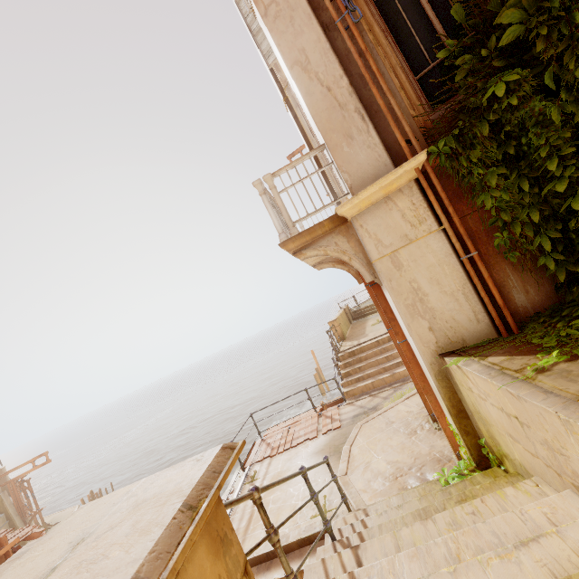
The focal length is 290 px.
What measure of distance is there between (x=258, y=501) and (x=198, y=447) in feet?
142

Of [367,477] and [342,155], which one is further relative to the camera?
[367,477]

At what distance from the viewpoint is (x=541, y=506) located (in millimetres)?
2201

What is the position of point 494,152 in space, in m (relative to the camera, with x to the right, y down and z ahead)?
(2.30, -1.54, 3.25)

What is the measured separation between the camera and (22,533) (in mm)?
10297

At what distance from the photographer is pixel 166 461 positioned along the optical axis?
39312 mm

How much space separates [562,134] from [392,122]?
174cm

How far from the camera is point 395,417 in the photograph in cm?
727

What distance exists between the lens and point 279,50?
4516mm

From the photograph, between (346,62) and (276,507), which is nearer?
(346,62)

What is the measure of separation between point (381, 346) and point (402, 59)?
955 cm

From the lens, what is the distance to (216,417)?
51.1m

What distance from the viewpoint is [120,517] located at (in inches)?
42.3

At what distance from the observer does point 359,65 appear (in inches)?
150

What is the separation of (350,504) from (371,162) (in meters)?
5.84

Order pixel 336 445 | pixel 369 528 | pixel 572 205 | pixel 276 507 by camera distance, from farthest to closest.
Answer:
pixel 336 445
pixel 276 507
pixel 369 528
pixel 572 205

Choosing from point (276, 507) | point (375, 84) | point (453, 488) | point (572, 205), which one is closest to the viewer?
point (572, 205)

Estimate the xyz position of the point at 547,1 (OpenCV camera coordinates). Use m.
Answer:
(2.46, -2.74, 2.75)

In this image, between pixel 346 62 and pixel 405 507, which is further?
pixel 346 62

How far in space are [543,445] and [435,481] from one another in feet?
7.52

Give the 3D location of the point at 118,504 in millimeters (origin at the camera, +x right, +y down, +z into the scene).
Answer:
(-719, 901, 1214)

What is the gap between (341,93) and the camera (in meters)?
4.17

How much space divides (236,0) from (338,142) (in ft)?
19.6
